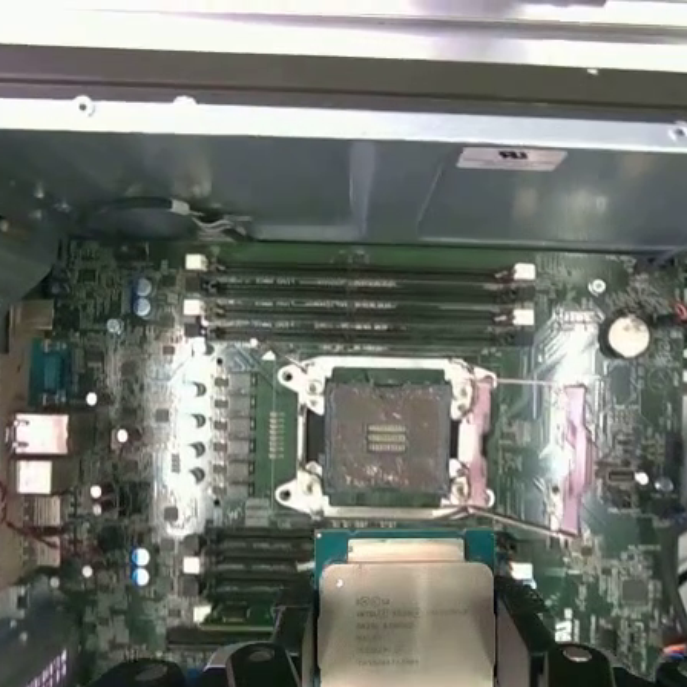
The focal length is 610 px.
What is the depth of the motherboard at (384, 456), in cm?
28.8
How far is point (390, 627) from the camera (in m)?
0.143
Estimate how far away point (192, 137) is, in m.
0.142
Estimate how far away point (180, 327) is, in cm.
28.8
